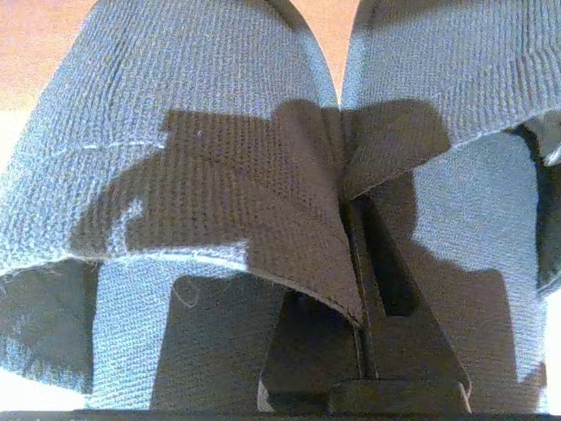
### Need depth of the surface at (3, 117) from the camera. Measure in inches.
15.4 inches

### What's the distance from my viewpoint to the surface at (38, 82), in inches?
15.5 inches

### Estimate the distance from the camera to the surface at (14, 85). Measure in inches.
15.5 inches

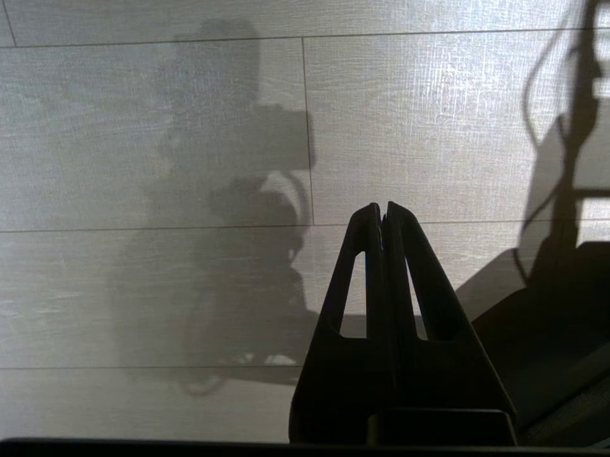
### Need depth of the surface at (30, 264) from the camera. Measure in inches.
21.0 inches

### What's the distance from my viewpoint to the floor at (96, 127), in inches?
18.0 inches

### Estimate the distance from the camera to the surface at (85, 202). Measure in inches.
19.3 inches

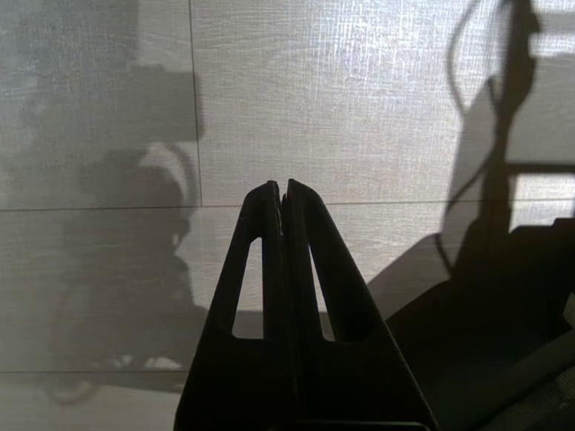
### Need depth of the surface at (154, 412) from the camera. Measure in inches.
21.7 inches

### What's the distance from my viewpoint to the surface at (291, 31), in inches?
16.1 inches

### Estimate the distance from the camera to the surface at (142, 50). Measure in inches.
15.9 inches

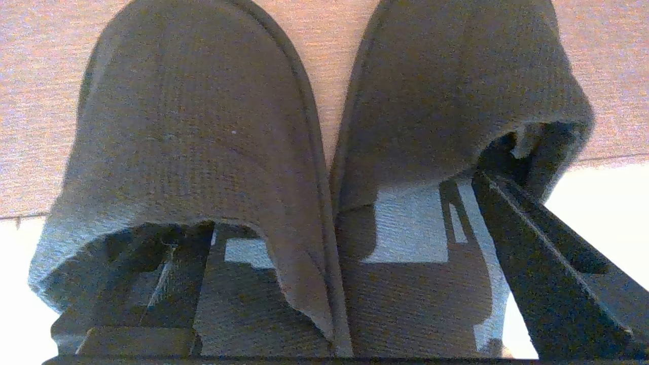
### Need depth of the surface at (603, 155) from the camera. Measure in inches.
7.6 inches

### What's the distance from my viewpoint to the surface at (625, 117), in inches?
7.9 inches

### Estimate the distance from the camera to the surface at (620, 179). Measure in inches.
7.4 inches

